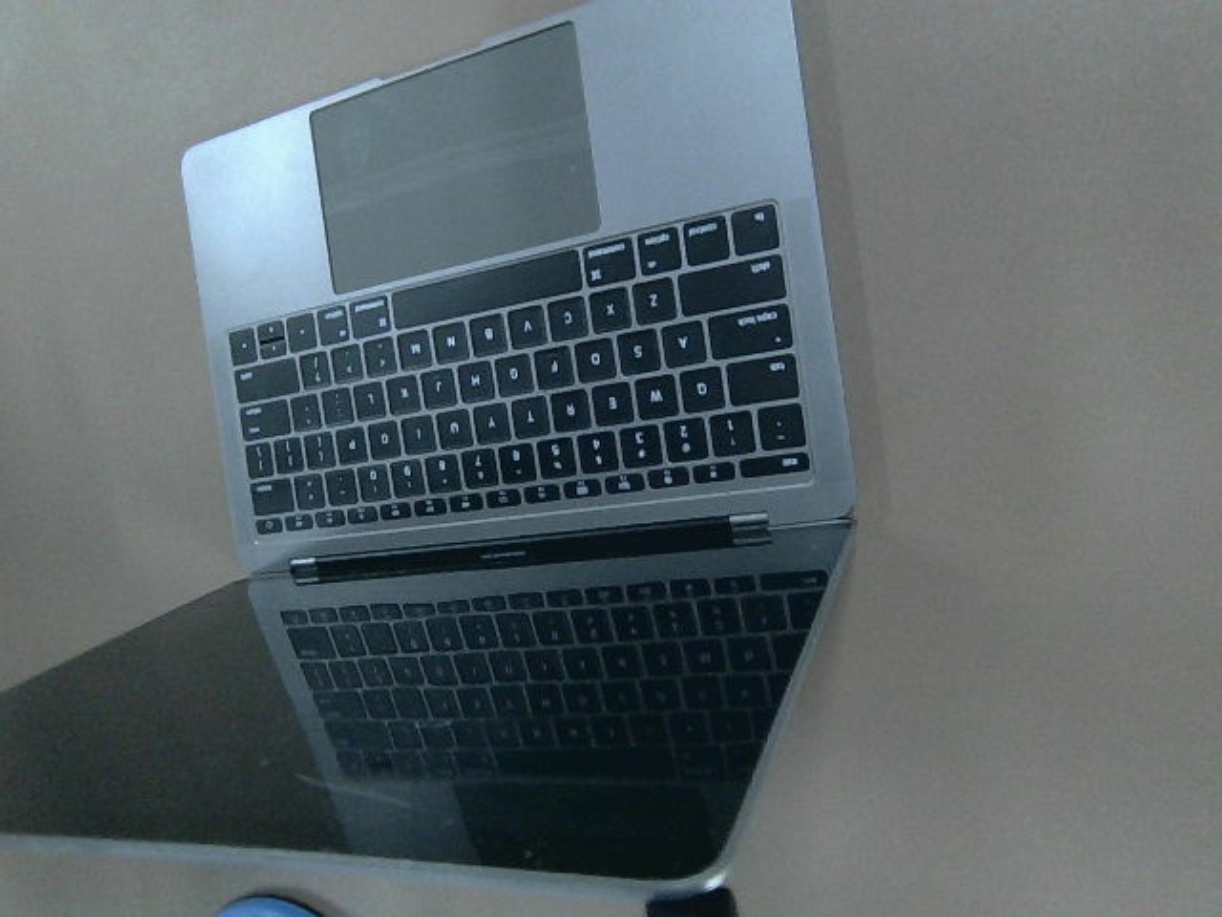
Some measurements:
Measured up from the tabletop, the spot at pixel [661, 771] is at 17.5 centimetres.
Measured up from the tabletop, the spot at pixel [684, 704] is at 14.6 centimetres.
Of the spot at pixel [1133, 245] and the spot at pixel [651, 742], the spot at pixel [651, 742] is higher.
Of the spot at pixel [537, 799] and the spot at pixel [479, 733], the spot at pixel [537, 799] is higher.
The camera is 34.2 centimetres above the tabletop.
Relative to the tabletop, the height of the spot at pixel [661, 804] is 18.7 centimetres.
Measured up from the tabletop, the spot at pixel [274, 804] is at 19.3 centimetres.
